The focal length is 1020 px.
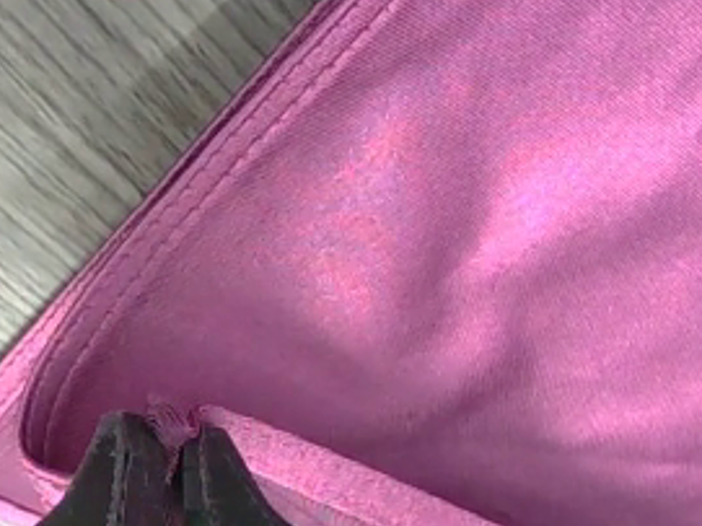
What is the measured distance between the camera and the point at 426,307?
0.596 ft

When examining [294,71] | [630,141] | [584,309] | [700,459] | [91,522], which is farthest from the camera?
[700,459]

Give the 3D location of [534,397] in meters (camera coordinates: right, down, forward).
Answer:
(0.034, 0.026, 0.201)

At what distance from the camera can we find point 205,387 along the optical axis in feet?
0.608

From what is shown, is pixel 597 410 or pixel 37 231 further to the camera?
pixel 597 410

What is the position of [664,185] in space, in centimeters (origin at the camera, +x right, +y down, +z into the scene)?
(5.0, -1.2, 17.5)

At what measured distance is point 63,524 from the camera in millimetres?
99

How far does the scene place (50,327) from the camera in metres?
0.172

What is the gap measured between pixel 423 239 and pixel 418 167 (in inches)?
0.57

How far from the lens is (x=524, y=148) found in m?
0.165

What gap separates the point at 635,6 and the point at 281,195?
0.058 metres

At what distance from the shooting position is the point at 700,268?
7.41 inches

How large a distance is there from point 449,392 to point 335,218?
0.048 metres

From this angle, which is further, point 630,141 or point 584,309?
point 584,309

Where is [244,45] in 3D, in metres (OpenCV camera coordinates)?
(-0.016, -0.031, 0.148)

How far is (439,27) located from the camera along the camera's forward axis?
0.492ft

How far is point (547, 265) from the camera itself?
0.593 feet

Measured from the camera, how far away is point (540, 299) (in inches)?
7.30

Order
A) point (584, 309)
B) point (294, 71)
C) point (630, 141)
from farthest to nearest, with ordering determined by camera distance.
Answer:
point (584, 309) → point (630, 141) → point (294, 71)

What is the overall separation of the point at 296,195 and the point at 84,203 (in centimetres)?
3.4

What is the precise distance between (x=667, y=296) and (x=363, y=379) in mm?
56

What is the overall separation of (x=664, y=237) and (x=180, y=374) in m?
0.087

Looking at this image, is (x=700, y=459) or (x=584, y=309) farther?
(x=700, y=459)
